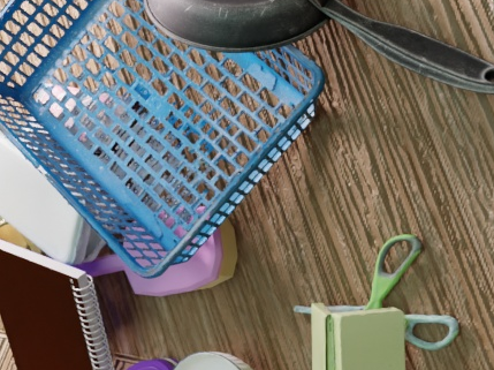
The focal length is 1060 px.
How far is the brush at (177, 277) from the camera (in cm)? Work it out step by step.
Opposite edges: (81, 268), (233, 229)
Actual size across the view ≈ 17.1 cm
Size in pixels = sqrt((233 - 81)^2 + (268 - 229)^2) = 157 px
Depth = focal length * actual size / size in pixels = 1060 * 17.1 / 157 = 115.5 cm
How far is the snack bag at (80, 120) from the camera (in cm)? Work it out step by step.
Opposite edges: (34, 101), (140, 114)
Actual size across the view ≈ 12.3 cm
Size in pixels = sqrt((140 - 34)^2 + (114 - 101)^2) = 107 px
Depth = focal length * actual size / size in pixels = 1060 * 12.3 / 107 = 121.9 cm
